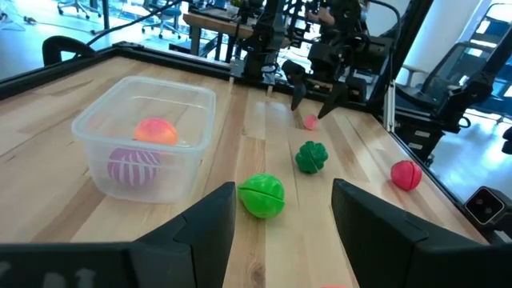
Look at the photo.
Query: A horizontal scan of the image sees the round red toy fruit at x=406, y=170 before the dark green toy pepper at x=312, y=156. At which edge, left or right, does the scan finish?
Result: Left.
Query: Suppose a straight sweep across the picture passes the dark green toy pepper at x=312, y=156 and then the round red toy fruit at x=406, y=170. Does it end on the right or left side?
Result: Right.
